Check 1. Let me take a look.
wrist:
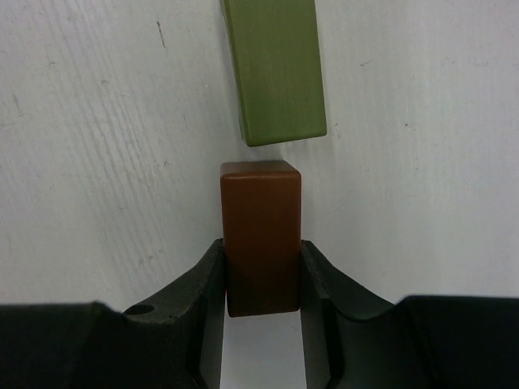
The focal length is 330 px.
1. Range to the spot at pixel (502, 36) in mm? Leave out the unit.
141
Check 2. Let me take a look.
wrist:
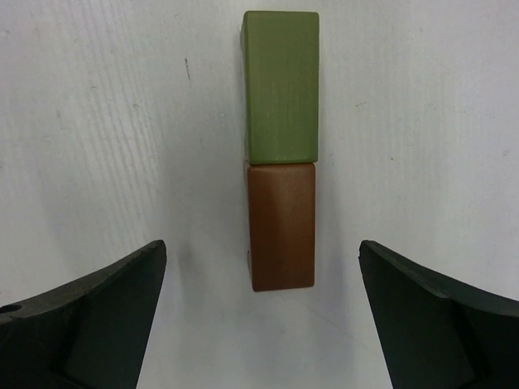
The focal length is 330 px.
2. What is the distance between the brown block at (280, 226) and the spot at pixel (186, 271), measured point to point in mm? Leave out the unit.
63
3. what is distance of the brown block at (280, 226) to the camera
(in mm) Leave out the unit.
142
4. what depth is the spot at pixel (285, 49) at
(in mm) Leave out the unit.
127
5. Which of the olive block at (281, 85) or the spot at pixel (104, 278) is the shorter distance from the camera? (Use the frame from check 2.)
spot at pixel (104, 278)
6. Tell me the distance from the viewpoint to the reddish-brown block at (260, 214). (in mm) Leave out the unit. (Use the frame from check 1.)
119
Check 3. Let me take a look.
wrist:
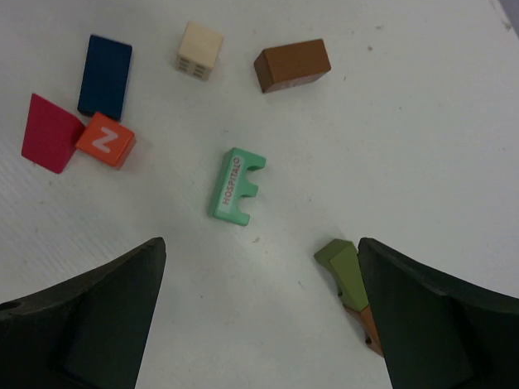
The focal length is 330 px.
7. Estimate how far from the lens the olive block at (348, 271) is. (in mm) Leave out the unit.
287
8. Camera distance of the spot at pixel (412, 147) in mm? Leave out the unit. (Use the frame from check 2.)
169
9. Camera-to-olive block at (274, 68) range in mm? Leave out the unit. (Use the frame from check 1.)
110
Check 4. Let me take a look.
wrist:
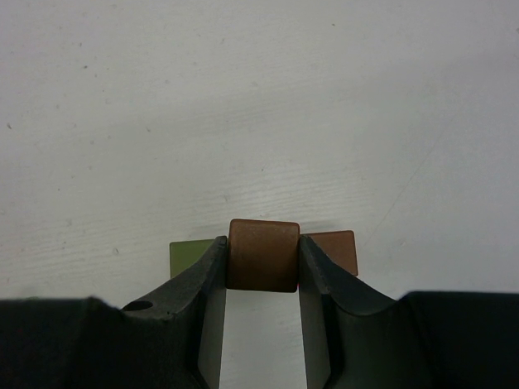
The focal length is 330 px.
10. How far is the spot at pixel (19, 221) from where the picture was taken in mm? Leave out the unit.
236
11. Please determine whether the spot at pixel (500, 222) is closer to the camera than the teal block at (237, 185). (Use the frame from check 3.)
Nope.
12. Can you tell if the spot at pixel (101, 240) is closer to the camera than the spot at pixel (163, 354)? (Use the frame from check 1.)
Nope.
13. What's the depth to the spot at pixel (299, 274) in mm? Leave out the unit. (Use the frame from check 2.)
148
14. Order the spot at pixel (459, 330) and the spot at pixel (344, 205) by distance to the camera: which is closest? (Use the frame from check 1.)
spot at pixel (459, 330)
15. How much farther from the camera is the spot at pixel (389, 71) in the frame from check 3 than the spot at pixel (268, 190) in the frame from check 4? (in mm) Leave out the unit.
102
